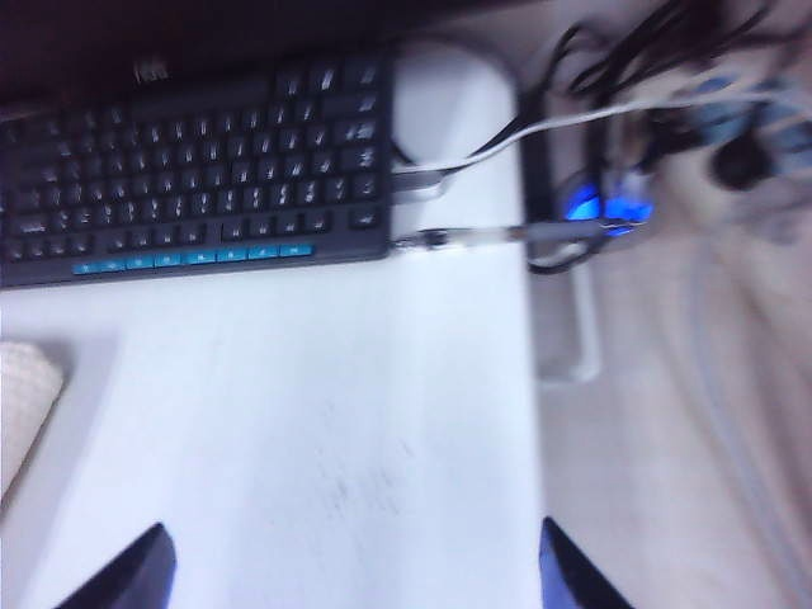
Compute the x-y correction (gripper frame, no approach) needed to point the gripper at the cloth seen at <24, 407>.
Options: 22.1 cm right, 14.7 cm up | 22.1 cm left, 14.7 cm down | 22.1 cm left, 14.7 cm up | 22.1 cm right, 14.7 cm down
22.1 cm left, 14.7 cm down
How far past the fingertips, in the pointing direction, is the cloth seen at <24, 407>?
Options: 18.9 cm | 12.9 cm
18.9 cm
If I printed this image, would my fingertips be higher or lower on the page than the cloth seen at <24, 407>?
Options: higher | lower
lower
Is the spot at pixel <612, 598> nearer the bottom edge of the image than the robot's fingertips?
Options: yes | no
yes
